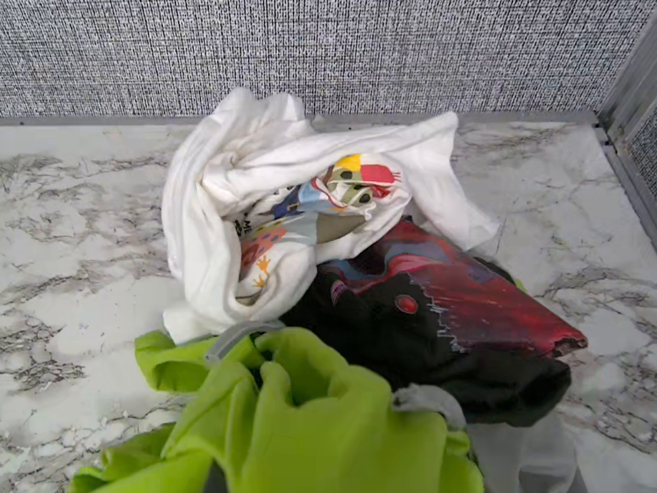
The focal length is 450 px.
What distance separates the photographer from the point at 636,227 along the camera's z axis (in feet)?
1.736

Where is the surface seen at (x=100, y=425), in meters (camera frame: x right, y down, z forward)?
(-0.200, 0.145, 0.385)

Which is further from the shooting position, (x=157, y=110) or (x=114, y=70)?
(x=157, y=110)

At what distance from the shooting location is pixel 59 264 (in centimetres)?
46.0

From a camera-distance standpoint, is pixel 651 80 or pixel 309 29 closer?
pixel 309 29

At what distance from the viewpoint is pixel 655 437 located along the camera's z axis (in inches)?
16.68

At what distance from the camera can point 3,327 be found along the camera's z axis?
0.419m

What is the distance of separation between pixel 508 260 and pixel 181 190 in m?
0.337

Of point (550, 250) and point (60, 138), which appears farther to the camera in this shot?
point (60, 138)

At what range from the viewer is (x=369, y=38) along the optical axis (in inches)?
21.27

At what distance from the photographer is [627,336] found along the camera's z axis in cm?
46.7

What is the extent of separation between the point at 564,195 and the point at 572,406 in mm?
221

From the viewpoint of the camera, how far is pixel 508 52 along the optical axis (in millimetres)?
571

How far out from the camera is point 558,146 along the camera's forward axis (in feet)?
1.928

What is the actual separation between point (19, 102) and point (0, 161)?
10.3cm

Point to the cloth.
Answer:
[326,439]

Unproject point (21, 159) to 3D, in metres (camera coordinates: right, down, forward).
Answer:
(-0.405, -0.107, 0.534)

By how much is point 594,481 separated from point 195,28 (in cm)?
56.0
